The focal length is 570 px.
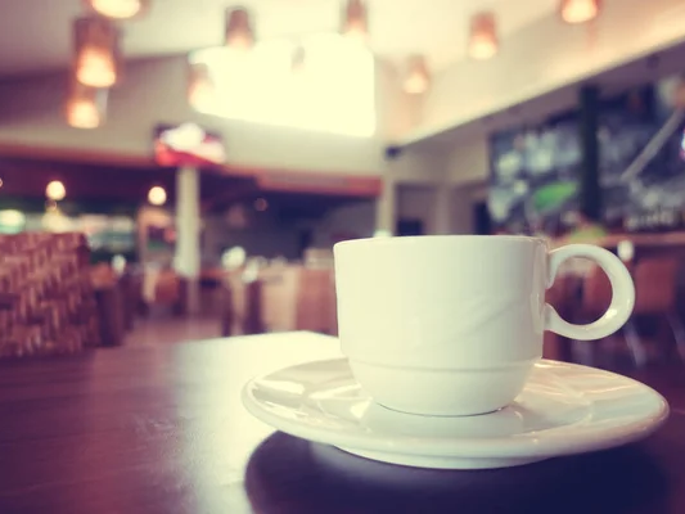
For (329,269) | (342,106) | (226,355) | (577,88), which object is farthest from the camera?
(342,106)

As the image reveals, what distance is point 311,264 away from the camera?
561cm

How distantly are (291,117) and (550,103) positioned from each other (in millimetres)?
4216

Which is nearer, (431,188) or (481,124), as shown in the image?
(481,124)

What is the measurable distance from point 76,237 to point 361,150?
356 inches

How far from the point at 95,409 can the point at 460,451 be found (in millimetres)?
355

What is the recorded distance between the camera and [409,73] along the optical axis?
6.43m

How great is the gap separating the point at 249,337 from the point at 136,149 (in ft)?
26.6

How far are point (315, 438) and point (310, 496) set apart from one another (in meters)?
0.04

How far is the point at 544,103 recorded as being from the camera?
23.4 ft

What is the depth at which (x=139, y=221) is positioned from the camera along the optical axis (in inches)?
465

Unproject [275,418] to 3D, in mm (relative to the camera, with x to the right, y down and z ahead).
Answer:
(-44, 106, 373)

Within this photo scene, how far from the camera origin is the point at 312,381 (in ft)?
1.76

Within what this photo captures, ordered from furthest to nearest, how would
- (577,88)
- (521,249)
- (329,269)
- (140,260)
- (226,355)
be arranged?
(140,260) > (577,88) > (329,269) > (226,355) > (521,249)

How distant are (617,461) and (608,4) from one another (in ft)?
24.9

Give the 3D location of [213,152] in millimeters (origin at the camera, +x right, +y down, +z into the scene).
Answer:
(-1988, -1619, 8728)

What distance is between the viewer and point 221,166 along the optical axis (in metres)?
8.86

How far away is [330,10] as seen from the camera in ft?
25.3

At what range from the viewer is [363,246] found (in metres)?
0.44

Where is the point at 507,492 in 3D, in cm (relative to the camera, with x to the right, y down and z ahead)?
(9, 13, 32)

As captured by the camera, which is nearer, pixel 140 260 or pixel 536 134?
pixel 536 134

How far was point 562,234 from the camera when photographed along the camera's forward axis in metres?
7.34

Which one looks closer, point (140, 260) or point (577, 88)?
point (577, 88)
